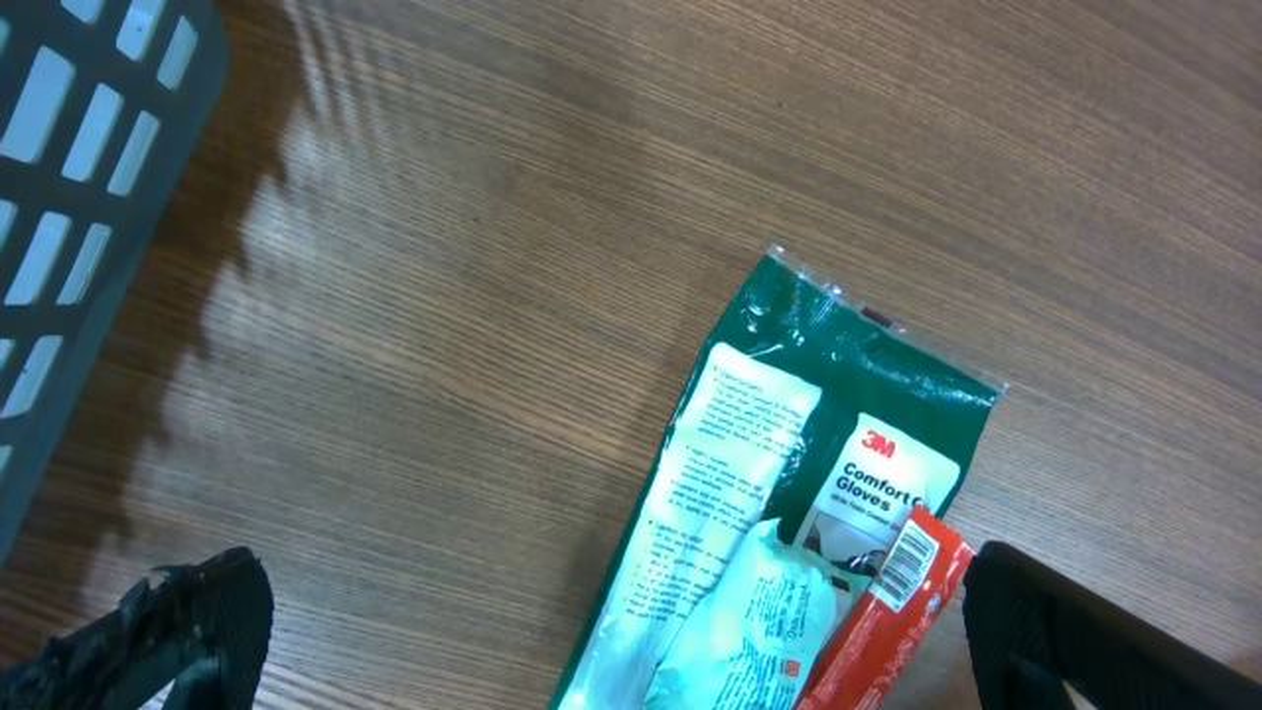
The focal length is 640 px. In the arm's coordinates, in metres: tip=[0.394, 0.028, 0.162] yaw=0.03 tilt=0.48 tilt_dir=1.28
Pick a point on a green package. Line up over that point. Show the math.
Green package: pixel (825, 426)
Going straight down, the gripper lands at: (562, 436)
Gap right in the picture ≈ 0.110 m
Gap up in the picture ≈ 0.005 m
Picture right, in the arm's axes = (cos(yaw), sin(yaw)) = (cos(0.03), sin(0.03)) = (1.000, 0.030)
Picture up, in the arm's axes = (-sin(yaw), cos(yaw)) = (-0.030, 1.000)
Move = gap right * picture right + gap up * picture up = 0.110 * (1.000, 0.030) + 0.005 * (-0.030, 1.000) = (0.110, 0.008) m
New position = tip + move = (0.394, 0.028) + (0.110, 0.008) = (0.504, 0.036) m
Distance to move = sqrt(0.110^2 + 0.008^2) = 0.110 m
Lined up before moving (within 0.02 m)? 0.110 >= 0.02, so no
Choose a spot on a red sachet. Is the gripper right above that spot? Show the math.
Red sachet: pixel (864, 657)
Going straight down, the gripper lands at: (562, 436)
Gap right in the picture ≈ 0.110 m
Gap up in the picture ≈ -0.078 m
Picture right, in the arm's axes = (cos(yaw), sin(yaw)) = (cos(0.03), sin(0.03)) = (1.000, 0.030)
Picture up, in the arm's axes = (-sin(yaw), cos(yaw)) = (-0.030, 1.000)
Move = gap right * picture right + gap up * picture up = 0.110 * (1.000, 0.030) + (-0.078) * (-0.030, 1.000) = (0.112, -0.075) m
New position = tip + move = (0.394, 0.028) + (0.112, -0.075) = (0.506, -0.047) m
Distance to move = sqrt(0.112^2 + (-0.075)^2) = 0.135 m
Lined up (within 0.02 m)? 0.135 >= 0.02, so no
